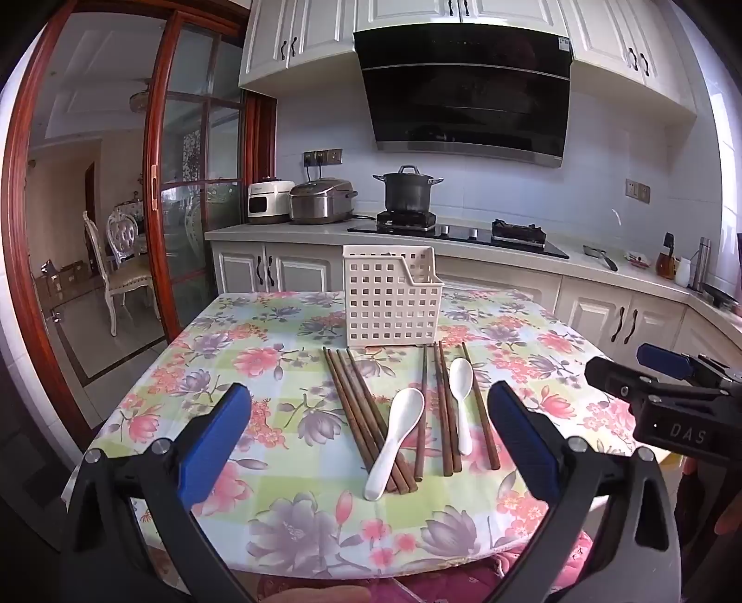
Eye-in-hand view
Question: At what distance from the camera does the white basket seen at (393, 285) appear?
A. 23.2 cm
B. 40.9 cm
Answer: B.

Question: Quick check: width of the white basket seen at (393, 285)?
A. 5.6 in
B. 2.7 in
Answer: A.

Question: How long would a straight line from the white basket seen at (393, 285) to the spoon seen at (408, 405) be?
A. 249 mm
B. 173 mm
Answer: B.

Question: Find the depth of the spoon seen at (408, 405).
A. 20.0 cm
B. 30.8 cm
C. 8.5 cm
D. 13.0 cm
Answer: B.

